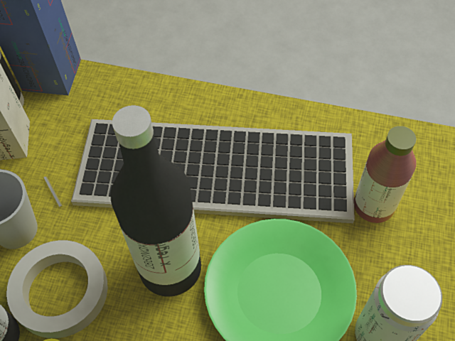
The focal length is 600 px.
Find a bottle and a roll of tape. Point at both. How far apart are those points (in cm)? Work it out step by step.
Bottle: at (386, 175), depth ≈ 65.8 cm
Roll of tape: at (40, 263), depth ≈ 71.0 cm
Offset across the image ≈ 41.2 cm
Depth offset = 71.0 - 65.8 = 5.2 cm
Distance = √(offset across the image² + depth offset²) = √(41.2² + 5.2²) = 41.5 cm
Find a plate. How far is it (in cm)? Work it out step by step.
Position in the image: (280, 285)
Opposite edges: (205, 279), (354, 279)
Apparent size = 354 - 205 = 149 px
True size ≈ 17.3 cm
Distance = focal length · true size / apparent size = 600 · 17.3 / 149 = 69.7 cm
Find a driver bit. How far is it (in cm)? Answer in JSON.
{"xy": [52, 192], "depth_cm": 77.6}
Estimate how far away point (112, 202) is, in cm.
55.5
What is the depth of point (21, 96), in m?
0.852
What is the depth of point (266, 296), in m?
0.698
